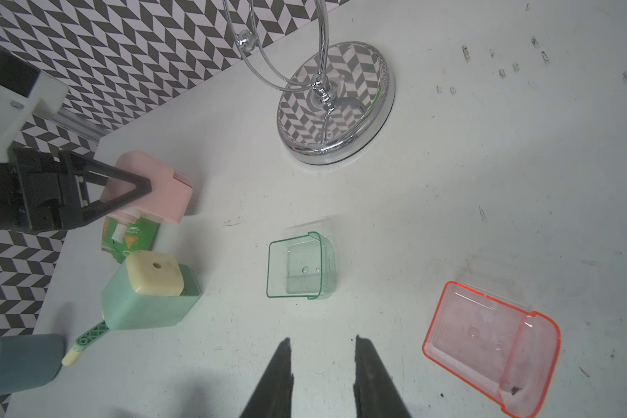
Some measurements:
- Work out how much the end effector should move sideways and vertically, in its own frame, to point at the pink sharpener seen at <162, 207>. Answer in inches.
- left 7.5 in, then down 2.0 in
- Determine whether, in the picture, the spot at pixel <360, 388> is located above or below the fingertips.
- below
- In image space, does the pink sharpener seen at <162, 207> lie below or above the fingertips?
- above
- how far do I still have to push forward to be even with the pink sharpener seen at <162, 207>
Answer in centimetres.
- around 21.6 cm
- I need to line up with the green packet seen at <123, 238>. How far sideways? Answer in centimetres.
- left 26.6 cm
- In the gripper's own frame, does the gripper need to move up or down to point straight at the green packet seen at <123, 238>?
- down
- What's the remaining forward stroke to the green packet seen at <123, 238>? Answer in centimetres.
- around 22.7 cm
